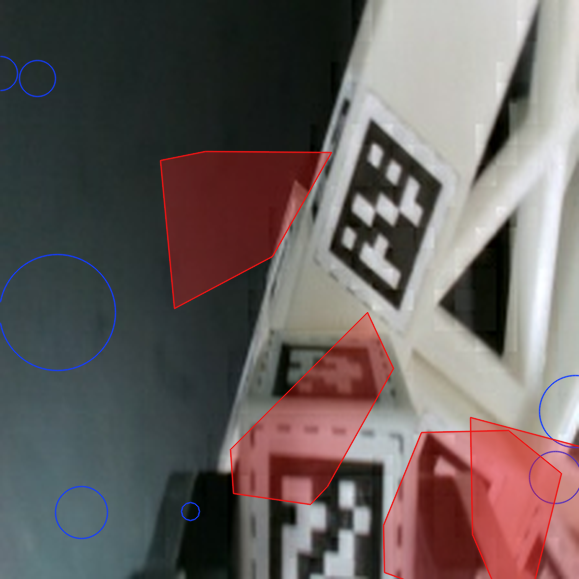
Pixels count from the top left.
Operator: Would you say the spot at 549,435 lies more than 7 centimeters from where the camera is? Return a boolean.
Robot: true
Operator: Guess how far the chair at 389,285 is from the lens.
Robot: 10.3 centimeters
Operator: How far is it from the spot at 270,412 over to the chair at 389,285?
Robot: 4.5 centimeters
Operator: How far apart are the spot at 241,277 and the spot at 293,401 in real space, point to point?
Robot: 13.7 centimeters
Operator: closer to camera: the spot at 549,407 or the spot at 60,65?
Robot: the spot at 549,407
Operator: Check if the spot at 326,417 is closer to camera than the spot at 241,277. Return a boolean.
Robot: true
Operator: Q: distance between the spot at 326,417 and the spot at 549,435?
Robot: 7.6 centimeters
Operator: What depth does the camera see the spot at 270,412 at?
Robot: 7.0 centimeters
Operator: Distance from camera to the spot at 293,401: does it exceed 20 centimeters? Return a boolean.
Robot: false
